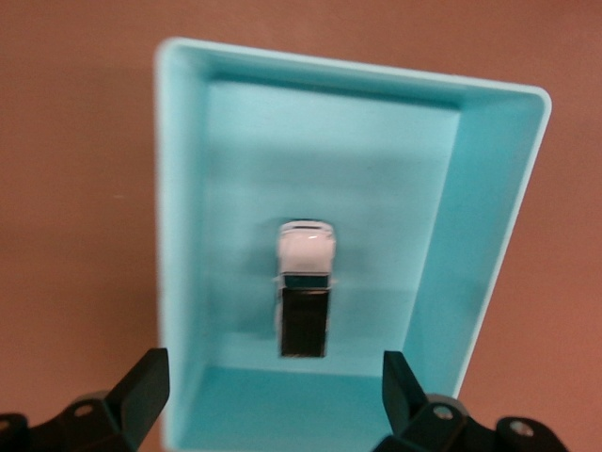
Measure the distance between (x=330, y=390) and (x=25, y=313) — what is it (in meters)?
0.321

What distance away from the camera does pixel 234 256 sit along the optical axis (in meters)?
0.353

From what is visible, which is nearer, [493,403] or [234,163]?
[234,163]

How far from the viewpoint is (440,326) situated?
1.065 feet

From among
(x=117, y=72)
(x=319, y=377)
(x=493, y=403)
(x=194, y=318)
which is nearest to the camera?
(x=117, y=72)

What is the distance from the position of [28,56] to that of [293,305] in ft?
0.957

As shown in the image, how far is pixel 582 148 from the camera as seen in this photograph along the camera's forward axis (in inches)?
13.31

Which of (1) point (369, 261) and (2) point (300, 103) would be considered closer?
(2) point (300, 103)

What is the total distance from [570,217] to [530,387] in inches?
8.47

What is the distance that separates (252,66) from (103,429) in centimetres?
22.5

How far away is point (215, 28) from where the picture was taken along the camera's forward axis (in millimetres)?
288

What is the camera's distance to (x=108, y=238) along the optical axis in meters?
0.341

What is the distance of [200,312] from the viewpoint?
0.367 m

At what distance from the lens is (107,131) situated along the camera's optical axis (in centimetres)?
30.9

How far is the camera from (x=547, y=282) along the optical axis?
0.386 metres

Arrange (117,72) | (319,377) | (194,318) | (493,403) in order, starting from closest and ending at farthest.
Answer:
(117,72), (194,318), (319,377), (493,403)

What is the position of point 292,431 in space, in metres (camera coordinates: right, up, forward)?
(-0.010, -0.189, 0.335)

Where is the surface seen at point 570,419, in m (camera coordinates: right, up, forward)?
(0.337, -0.242, 0.455)

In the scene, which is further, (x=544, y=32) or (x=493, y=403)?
(x=493, y=403)

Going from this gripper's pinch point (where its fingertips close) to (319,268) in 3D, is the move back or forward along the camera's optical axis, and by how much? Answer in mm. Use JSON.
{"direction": "forward", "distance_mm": 158}

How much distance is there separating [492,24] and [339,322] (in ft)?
1.005

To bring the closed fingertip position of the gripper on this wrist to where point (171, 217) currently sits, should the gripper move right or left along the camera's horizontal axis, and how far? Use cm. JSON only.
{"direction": "left", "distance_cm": 8.0}

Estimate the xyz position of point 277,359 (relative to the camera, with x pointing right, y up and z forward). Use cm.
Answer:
(-2.9, -14.4, 39.7)

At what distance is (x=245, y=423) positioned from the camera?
1.106 ft

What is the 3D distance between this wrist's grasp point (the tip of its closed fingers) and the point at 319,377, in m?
0.263

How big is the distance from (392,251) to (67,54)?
1.080 feet

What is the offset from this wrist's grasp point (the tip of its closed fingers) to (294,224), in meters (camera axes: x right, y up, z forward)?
(0.003, 0.062, 0.163)
